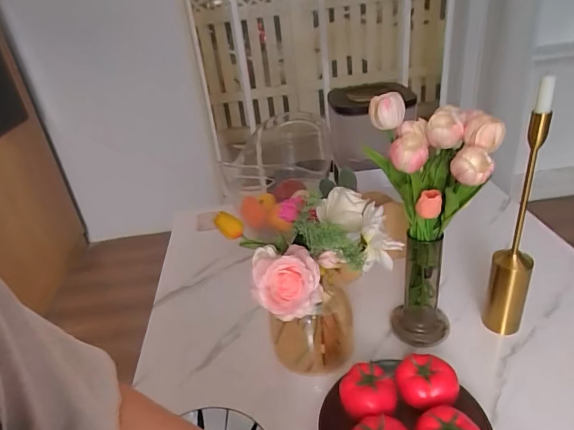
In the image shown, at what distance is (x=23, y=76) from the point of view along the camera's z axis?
2.126m

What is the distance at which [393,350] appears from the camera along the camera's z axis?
0.735m

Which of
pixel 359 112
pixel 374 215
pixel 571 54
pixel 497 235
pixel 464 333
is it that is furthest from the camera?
pixel 571 54

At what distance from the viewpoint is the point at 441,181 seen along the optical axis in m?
0.605

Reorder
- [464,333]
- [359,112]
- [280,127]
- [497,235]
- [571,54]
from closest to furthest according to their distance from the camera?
[464,333]
[359,112]
[497,235]
[280,127]
[571,54]

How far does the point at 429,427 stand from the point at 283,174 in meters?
0.813

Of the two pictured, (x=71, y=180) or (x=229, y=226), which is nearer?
(x=229, y=226)

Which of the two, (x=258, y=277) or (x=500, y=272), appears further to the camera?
(x=500, y=272)

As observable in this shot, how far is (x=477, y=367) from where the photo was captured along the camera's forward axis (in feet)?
2.234

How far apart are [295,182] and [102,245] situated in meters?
1.962

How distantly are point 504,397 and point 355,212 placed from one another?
35.8cm

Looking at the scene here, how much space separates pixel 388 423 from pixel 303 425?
192 millimetres

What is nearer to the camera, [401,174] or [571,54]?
[401,174]

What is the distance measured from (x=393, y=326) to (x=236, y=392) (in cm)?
29.7

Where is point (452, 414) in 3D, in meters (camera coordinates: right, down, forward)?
(0.207, 0.250, 0.534)

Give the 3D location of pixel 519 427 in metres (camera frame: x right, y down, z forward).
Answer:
(0.321, 0.293, 0.592)

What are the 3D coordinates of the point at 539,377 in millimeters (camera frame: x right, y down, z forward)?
(386, 249, 654)

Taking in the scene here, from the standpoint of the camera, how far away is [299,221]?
61.4cm

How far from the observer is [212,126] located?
2690 mm

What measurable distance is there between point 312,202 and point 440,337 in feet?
1.148

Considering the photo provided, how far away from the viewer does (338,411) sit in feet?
1.967

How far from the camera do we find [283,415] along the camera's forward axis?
27.16 inches

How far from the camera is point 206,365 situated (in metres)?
0.743
